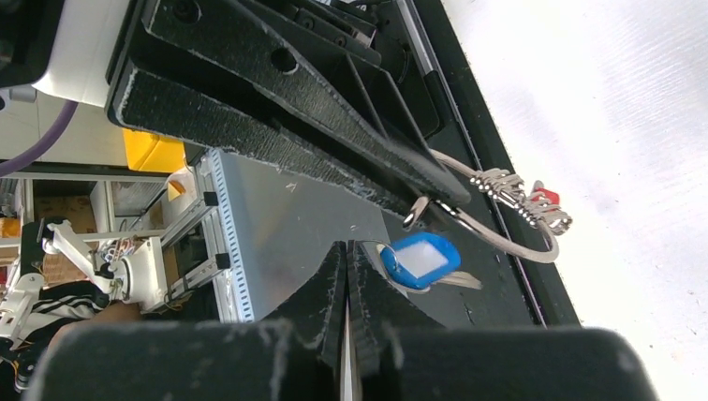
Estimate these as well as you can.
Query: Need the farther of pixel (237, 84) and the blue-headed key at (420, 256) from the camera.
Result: blue-headed key at (420, 256)
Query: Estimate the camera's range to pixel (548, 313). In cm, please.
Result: 35.5
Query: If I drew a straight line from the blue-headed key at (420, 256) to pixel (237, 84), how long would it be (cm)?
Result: 9.6
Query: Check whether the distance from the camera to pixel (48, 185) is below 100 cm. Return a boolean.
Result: false
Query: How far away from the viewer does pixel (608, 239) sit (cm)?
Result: 31.9
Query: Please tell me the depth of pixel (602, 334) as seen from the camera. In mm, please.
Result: 33
